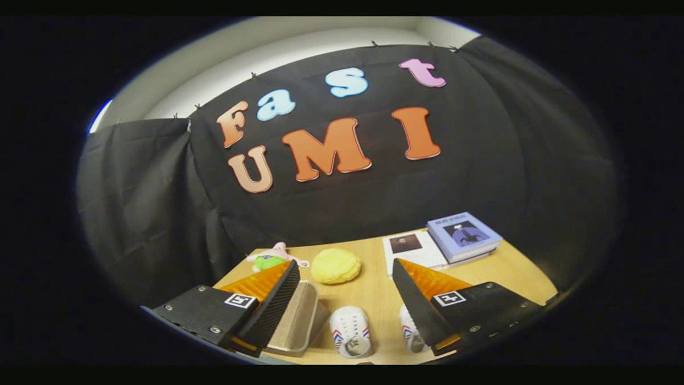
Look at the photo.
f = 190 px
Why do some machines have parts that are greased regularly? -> Grease reduces friction and wear between moving parts.
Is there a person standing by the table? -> No, there is nobody standing there.
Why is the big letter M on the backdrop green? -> It's actually orange.
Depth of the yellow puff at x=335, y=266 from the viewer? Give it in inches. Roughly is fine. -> 21 inches
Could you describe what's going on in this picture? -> A gripper with two orange-and-black jaws reaches toward a wooden table holding a few items, including books and a soft-looking yellow object. Behind the table hangs a black cloth decorated with large colourful letters. The view is rounded, as if through a fisheye lens.
